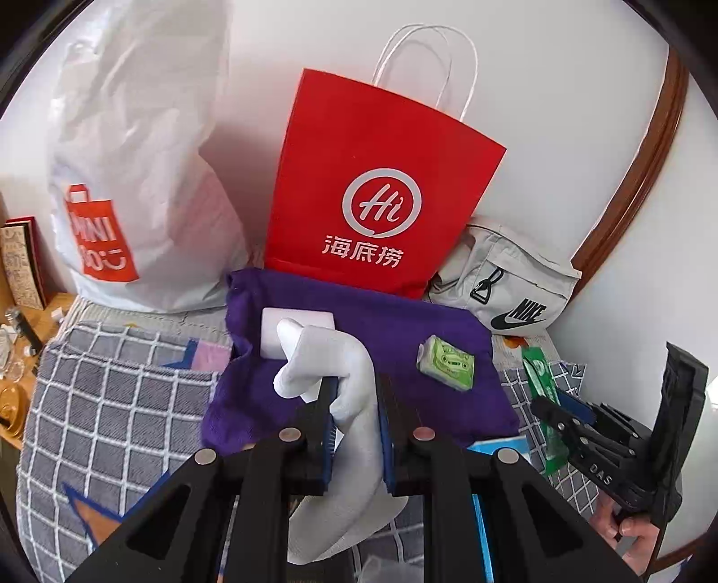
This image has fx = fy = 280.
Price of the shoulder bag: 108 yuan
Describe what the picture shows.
A black gripper holds a white cloth over a bed with a purple towel and checked bedding, with several bags standing against the wall behind.

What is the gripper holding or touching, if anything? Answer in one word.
Cloth

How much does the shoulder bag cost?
The shoulder bag costs 108 yuan.

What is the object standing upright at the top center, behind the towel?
A red paper bag

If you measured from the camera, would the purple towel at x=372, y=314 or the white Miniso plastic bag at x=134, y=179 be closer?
The white Miniso plastic bag.

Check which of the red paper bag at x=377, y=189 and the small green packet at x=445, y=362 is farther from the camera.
The small green packet.

